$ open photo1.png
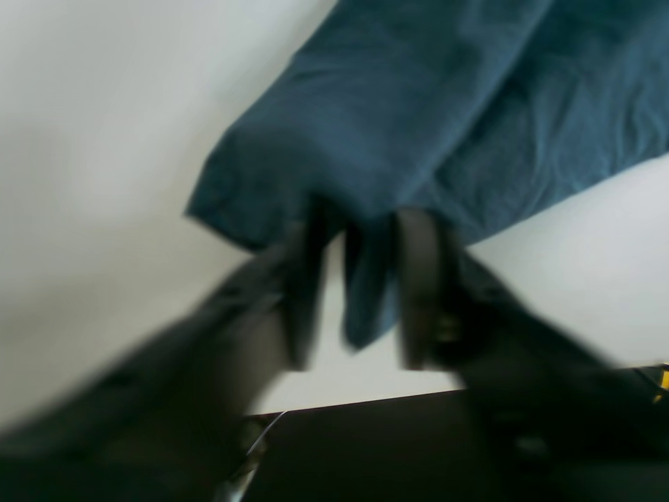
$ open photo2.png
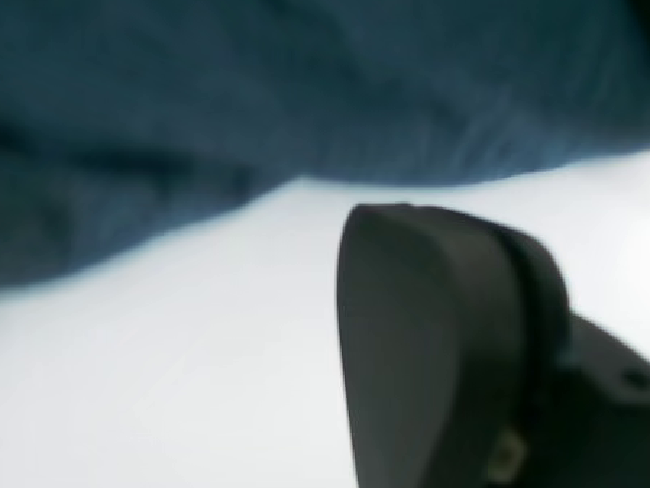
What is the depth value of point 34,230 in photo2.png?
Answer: Approximately 14 cm
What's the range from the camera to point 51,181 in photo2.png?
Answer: Approximately 15 cm
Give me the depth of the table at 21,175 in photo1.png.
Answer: Approximately 24 cm
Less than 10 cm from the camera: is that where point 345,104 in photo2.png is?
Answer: No
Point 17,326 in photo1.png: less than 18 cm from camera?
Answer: No
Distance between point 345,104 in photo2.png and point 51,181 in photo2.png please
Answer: Approximately 9 cm
